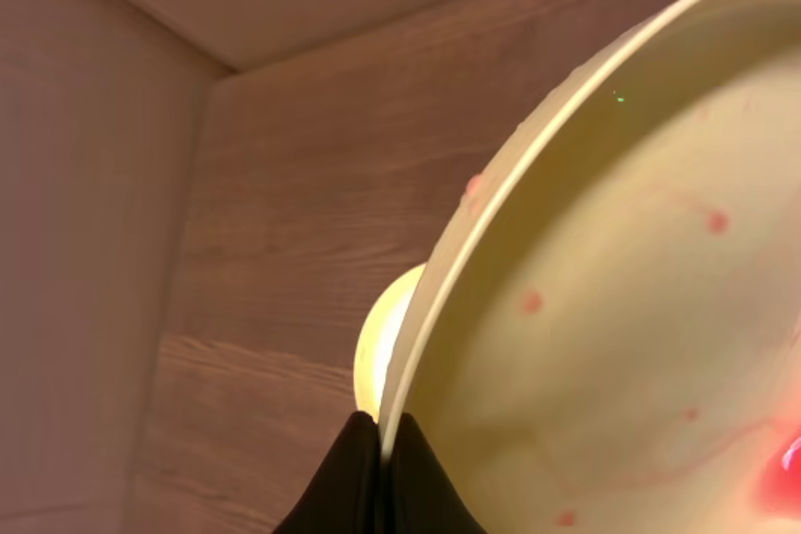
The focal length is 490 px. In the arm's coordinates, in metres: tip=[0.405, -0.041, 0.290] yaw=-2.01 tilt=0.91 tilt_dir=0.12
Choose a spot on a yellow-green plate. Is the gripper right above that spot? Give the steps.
Yellow-green plate: at (652, 292)
Going straight down, the gripper lands at: (629, 414)
Gap right in the picture ~ 0.047 m
Gap up in the picture ~ 0.032 m
Picture right, in the arm's axes = (cos(yaw), sin(yaw)) = (cos(-2.01), sin(-2.01)) = (-0.425, -0.905)
Picture up, in the arm's axes = (-sin(yaw), cos(yaw)) = (0.905, -0.425)
Move = gap right * picture right + gap up * picture up = 0.047 * (-0.425, -0.905) + 0.032 * (0.905, -0.425) = (0.009, -0.056) m
New position = tip + move = (0.405, -0.041) + (0.009, -0.056) = (0.414, -0.097) m
Length of the move = sqrt(0.009**2 + (-0.056)**2) = 0.057 m
Lined up (within 0.02 m)? 0.057 >= 0.02, so no
